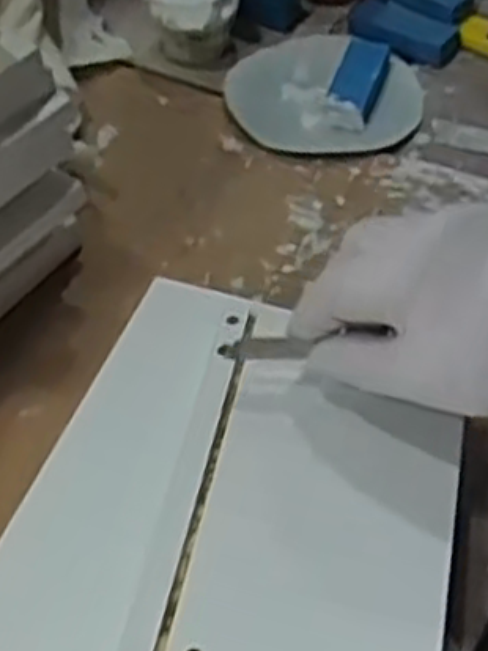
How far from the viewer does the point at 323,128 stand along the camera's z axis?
648 millimetres

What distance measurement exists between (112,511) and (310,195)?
0.758 ft

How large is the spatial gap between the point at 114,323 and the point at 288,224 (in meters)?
0.112

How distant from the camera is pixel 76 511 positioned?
1.527ft

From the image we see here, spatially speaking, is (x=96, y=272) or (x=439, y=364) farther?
(x=96, y=272)

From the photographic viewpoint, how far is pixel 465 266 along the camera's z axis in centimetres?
40.8

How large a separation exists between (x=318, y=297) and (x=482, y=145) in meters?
0.239

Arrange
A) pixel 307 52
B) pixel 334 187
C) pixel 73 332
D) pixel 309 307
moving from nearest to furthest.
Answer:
pixel 309 307
pixel 73 332
pixel 334 187
pixel 307 52

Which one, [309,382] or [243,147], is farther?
[243,147]

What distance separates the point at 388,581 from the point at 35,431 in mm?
201

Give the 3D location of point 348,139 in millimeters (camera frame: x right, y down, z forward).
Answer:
(62, -109, 640)

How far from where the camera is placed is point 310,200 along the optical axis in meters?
0.612

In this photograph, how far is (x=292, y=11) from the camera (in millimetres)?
726

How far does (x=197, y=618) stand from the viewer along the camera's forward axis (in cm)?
40.4

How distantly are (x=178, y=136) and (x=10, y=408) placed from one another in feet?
0.681

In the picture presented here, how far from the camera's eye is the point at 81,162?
613 mm

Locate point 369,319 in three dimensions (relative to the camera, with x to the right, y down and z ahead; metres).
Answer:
(0.051, -0.002, 0.434)

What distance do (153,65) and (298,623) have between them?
0.421 metres

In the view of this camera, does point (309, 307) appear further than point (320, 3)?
No

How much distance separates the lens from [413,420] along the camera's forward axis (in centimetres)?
46.3

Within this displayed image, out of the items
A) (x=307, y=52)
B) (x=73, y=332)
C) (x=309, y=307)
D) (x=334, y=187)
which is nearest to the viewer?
(x=309, y=307)

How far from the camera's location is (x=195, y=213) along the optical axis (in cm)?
61.1

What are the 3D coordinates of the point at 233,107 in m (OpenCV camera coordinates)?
(-0.005, -0.130, 0.665)
